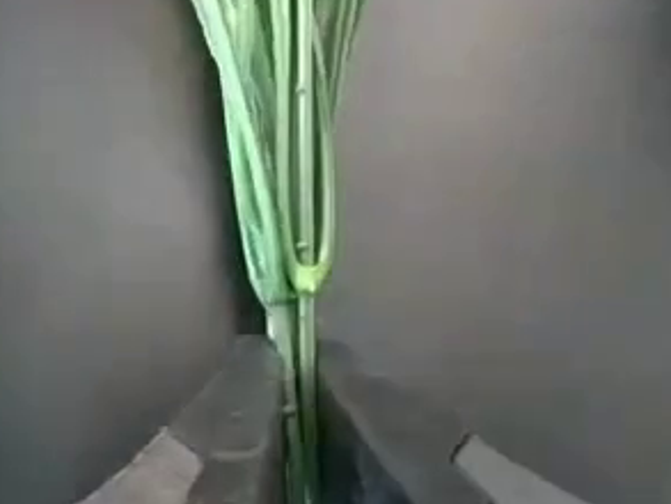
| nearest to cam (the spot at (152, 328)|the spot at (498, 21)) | The spot at (152, 328) |
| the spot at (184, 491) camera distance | 6.2 cm |
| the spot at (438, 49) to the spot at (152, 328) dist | 7.0 cm |
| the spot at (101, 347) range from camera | 11.6 cm |
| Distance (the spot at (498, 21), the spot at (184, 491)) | 10.7 cm |
